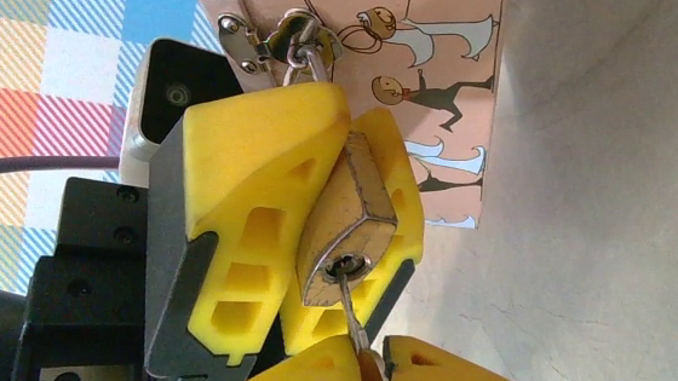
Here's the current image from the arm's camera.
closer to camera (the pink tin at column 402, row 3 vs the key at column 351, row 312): The key
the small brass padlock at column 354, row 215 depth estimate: 0.09 m
